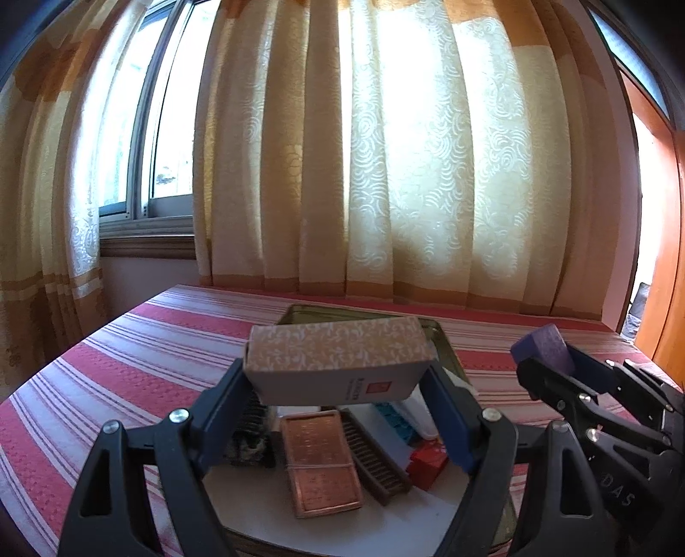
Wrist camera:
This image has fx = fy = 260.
1. how far is it the purple box at column 543, row 346 to the gold-rimmed metal tray at column 440, row 338
0.192 m
2. how far is it the brown comb at column 371, row 463 to the red-and-white striped cloth at column 141, row 364
0.284 m
3. how far is it pixel column 175, row 214 to the copper tin at column 321, row 463
0.786 m
4. how far is it the long patterned beige box at column 337, row 360 to the dark comb at column 252, row 425
0.091 m
5. how far is it pixel column 545, row 212 to the red box at column 428, row 463
0.577 m
6. how far is it pixel column 436, row 375 to pixel column 507, row 426
0.039 m
7. Range to the red-and-white striped cloth at column 141, row 364?
0.251 m
